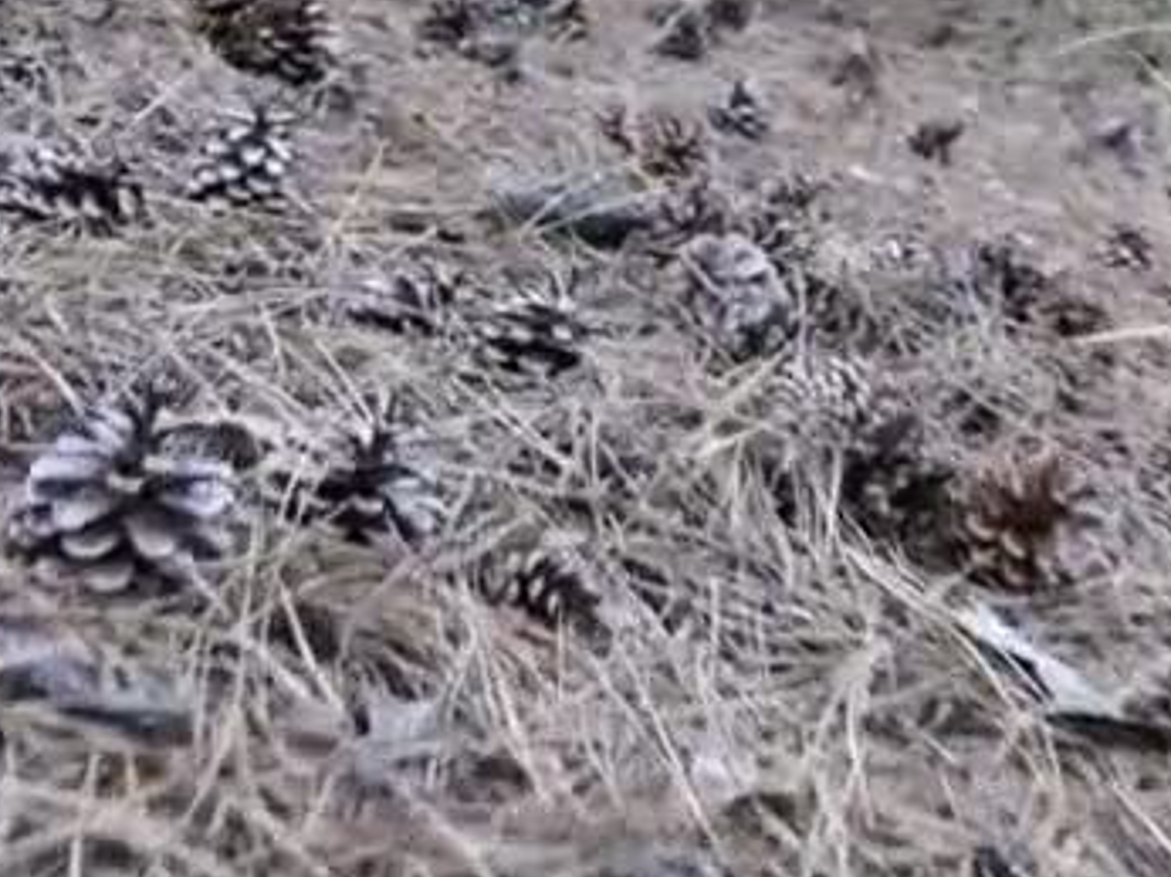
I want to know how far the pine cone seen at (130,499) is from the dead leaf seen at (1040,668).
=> 8.1 in
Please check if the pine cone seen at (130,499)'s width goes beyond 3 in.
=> no
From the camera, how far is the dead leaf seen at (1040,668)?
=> 19.4 in
